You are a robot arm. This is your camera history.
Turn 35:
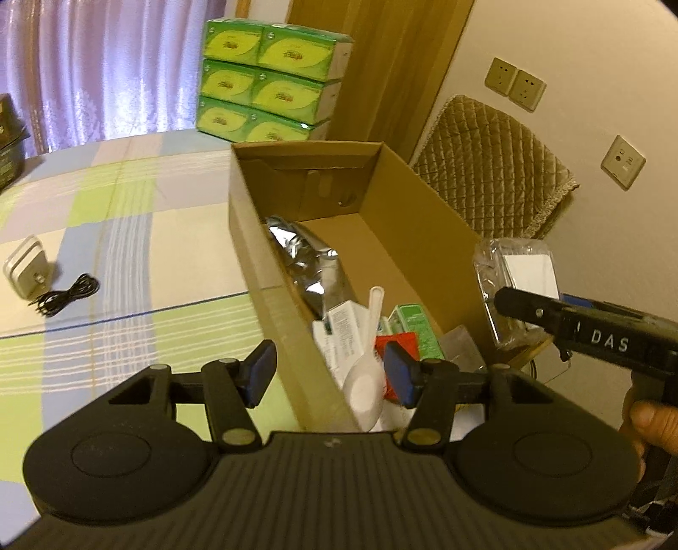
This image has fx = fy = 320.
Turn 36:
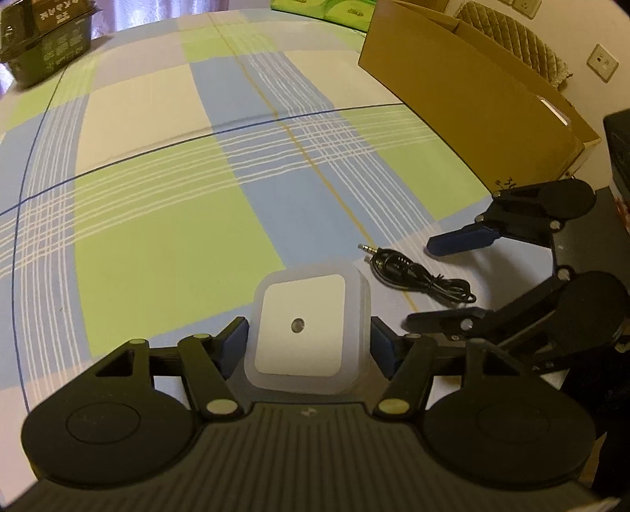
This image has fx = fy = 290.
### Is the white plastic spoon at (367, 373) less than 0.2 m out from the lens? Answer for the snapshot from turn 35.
no

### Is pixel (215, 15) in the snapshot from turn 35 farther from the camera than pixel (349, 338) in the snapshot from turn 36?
yes

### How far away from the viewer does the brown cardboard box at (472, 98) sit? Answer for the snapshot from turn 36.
roughly 0.263 m

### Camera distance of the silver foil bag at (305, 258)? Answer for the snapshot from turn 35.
roughly 0.353 m

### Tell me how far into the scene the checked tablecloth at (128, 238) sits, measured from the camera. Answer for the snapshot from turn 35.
roughly 0.364 m

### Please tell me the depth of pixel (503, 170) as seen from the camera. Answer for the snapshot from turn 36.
roughly 0.270 m

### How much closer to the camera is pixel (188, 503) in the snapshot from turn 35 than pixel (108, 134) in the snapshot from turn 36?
0.198 m

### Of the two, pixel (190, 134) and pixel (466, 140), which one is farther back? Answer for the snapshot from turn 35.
pixel (466, 140)

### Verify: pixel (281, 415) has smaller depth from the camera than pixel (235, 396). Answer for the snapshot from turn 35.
no

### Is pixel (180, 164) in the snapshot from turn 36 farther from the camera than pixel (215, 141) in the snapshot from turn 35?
no

